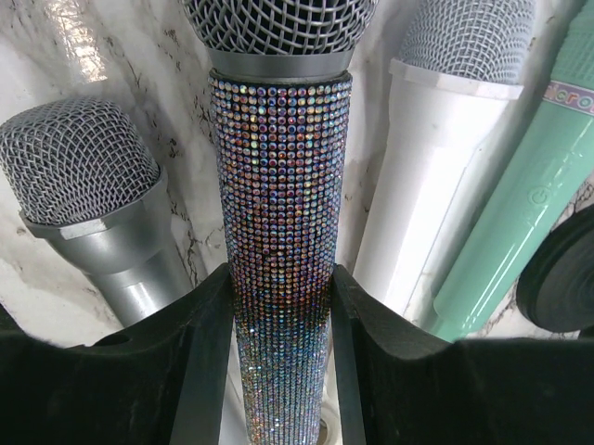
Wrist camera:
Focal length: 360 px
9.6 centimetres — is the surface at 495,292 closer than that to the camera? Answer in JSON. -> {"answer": false}
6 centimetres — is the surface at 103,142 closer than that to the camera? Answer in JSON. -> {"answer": false}
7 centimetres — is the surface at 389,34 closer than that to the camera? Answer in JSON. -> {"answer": false}
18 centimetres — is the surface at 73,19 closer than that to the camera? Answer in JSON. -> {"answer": true}
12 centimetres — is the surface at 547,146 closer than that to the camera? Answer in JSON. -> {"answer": false}
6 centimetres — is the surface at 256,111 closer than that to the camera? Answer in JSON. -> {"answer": false}
